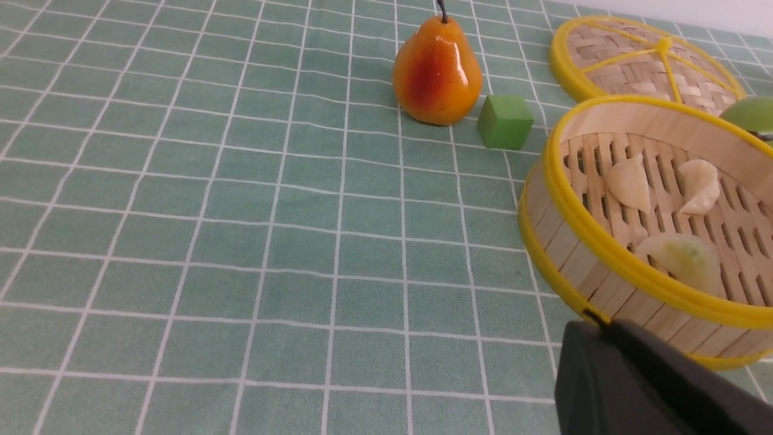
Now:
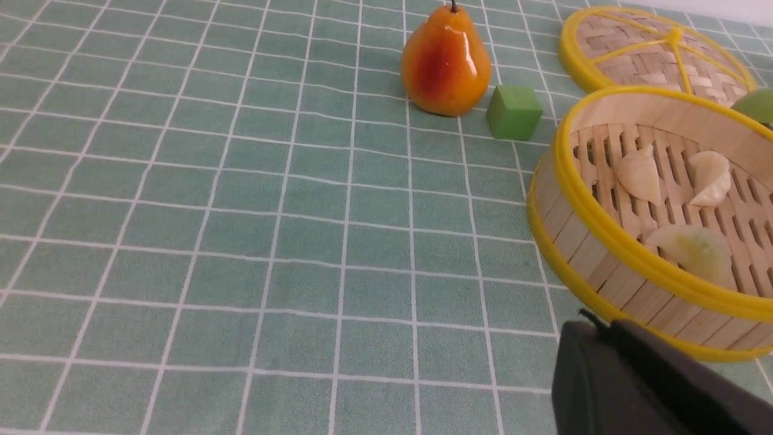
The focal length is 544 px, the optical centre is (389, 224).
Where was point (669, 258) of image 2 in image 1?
[659, 266]
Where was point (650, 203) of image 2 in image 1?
[639, 211]
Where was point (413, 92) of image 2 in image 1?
[405, 101]
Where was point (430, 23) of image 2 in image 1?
[422, 34]
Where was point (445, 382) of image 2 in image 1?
[437, 392]
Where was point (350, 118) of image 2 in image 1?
[342, 128]
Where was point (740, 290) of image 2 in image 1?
[730, 298]
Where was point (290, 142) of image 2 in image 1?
[282, 152]
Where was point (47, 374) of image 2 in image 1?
[37, 387]
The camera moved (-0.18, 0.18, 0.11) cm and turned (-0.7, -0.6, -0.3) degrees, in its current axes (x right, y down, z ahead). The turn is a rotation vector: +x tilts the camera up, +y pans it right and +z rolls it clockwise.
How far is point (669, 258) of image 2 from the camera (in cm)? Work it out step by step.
In image 1: (659, 266)
Lens distortion: small
With the camera's turn undone = (659, 266) rotated by (0.7, 0.6, 0.3) degrees = (666, 261)
Disparity in x = 666 - 669 = -3 px, too small to triangulate
Estimated depth ≈ 37.6 cm
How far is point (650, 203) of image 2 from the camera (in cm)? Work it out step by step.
In image 1: (639, 211)
Lens distortion: small
With the camera's turn undone = (639, 211) rotated by (0.7, 0.6, 0.3) degrees = (646, 206)
Disparity in x = 646 - 650 = -4 px, too small to triangulate
Estimated depth ≈ 41.9 cm
